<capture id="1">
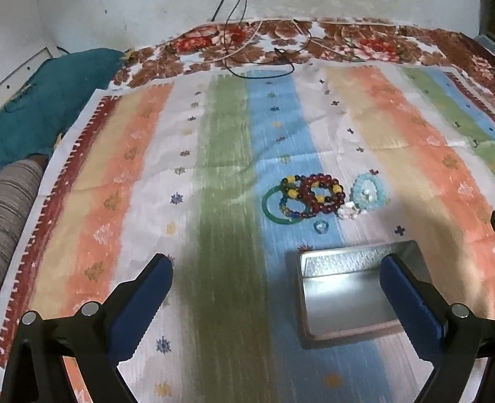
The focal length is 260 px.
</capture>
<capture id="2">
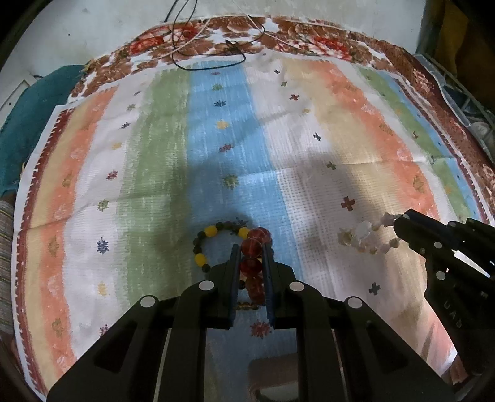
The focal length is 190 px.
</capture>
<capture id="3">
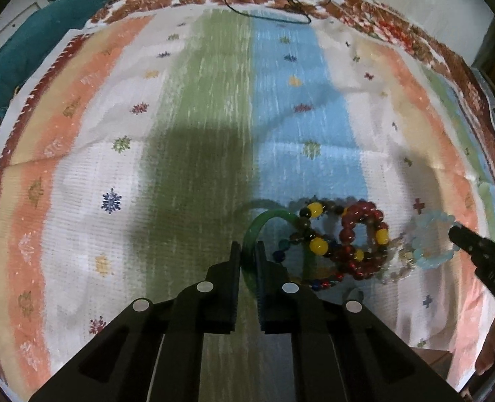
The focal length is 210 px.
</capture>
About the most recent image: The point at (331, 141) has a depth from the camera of 0.199 m.
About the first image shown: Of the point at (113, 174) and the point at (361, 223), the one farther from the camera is the point at (113, 174).
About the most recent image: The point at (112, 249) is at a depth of 0.143 m.
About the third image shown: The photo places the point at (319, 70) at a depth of 0.246 m.
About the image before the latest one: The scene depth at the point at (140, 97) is 0.322 m.
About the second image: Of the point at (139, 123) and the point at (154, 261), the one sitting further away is the point at (139, 123).
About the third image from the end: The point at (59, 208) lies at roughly 0.429 m from the camera.
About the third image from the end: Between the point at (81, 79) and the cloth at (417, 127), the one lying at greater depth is the point at (81, 79).
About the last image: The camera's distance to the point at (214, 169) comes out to 0.179 m.
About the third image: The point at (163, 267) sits 0.145 m from the camera.
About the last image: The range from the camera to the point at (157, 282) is 0.140 m.
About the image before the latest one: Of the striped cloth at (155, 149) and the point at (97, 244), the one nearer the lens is the point at (97, 244).
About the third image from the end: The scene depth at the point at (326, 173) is 0.407 m.
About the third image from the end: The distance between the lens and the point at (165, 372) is 0.236 m.
